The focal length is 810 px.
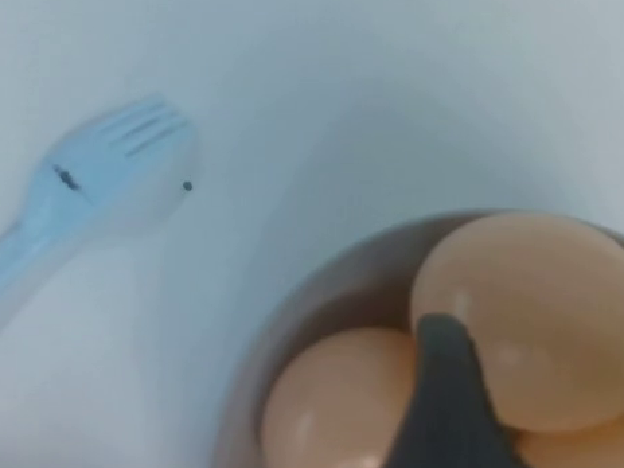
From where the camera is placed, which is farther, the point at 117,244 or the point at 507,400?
the point at 117,244

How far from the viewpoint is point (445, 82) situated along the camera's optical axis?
253mm

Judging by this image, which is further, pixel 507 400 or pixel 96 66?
pixel 96 66

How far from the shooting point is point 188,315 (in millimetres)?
234

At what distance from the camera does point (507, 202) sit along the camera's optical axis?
0.24m

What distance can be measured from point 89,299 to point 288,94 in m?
0.09

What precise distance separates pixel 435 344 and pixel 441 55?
17.1cm

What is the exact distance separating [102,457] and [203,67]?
124 mm

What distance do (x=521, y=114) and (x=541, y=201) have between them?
0.094ft

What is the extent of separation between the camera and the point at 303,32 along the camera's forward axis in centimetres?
26.6

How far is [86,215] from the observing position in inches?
9.74

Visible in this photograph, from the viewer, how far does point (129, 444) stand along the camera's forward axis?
0.731 ft

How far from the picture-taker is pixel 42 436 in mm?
226

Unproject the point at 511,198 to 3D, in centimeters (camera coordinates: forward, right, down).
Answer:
(23.7, 5.8, -1.0)

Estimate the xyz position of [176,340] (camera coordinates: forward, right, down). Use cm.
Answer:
(23.2, -3.8, 3.0)

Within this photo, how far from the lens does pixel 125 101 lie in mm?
263

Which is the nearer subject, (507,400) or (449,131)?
(507,400)

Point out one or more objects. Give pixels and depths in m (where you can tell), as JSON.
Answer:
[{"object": "grey bowl", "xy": [292, 326]}, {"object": "blue fork", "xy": [62, 221], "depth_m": 0.247}, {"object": "egg", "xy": [539, 320]}]
